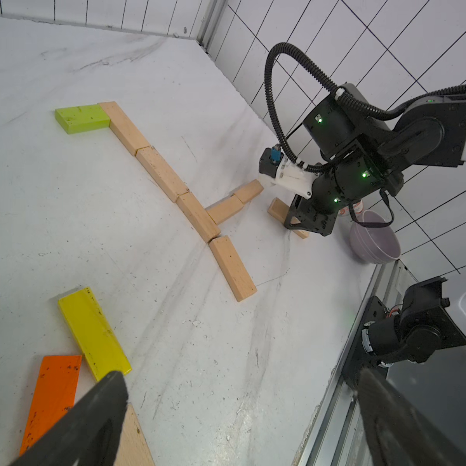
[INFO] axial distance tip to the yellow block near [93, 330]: 118 mm
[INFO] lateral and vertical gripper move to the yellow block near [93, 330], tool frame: left 134 mm, down 98 mm
